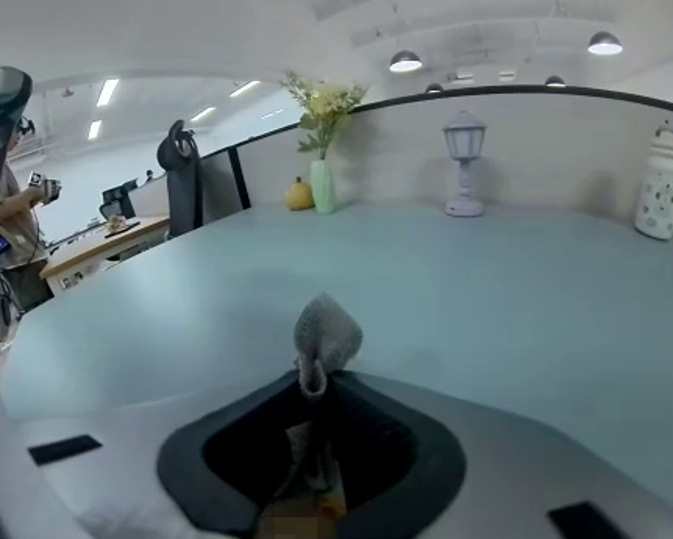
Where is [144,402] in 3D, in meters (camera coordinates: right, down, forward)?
(-0.153, 0.112, 0.145)

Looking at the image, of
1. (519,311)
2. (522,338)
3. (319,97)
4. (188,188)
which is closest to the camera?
(522,338)

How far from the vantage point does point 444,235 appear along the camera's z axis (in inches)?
13.75

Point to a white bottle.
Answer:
(661, 205)

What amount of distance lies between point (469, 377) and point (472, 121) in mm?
400

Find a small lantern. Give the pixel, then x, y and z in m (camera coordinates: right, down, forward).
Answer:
(462,164), at (0.237, -0.189, 0.383)

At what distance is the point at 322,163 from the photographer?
0.501 meters

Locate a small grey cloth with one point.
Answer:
[325, 336]

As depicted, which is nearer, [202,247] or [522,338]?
[522,338]

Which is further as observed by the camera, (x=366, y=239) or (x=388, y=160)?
(x=388, y=160)

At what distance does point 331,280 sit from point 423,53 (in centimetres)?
623.0

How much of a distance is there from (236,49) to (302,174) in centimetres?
307.4

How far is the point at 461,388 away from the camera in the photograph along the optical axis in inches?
5.34

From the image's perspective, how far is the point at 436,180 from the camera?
1.678ft

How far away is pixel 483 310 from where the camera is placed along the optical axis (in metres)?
0.195

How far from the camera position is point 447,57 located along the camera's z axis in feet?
12.417

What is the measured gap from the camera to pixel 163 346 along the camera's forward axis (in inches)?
8.02

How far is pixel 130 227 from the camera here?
1095 mm

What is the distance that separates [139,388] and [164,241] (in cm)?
107.9

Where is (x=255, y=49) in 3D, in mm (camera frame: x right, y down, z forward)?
(-1062, -2956, 2282)
